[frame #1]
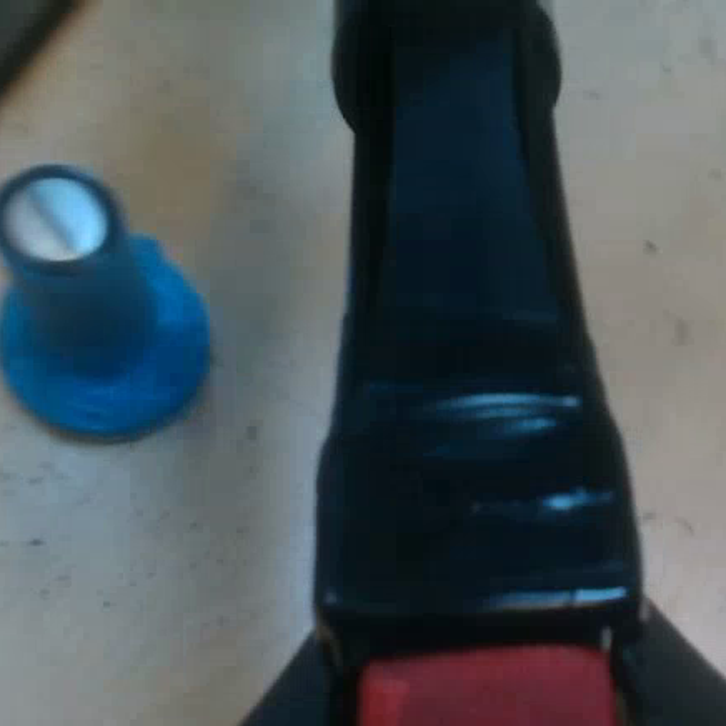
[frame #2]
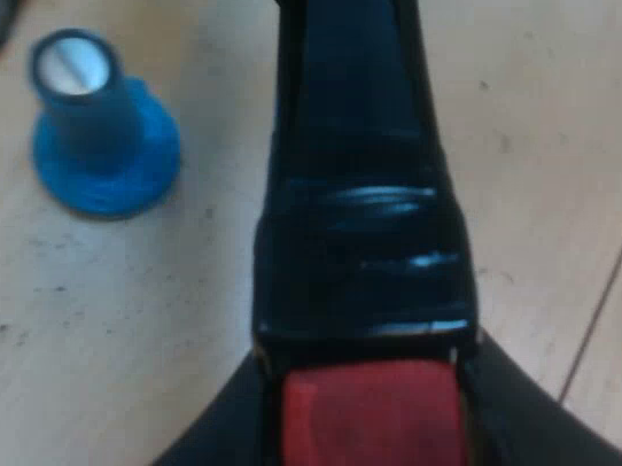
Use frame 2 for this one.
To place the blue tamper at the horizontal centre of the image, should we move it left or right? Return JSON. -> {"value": "right"}
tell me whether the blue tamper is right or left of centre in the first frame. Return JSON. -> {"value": "left"}
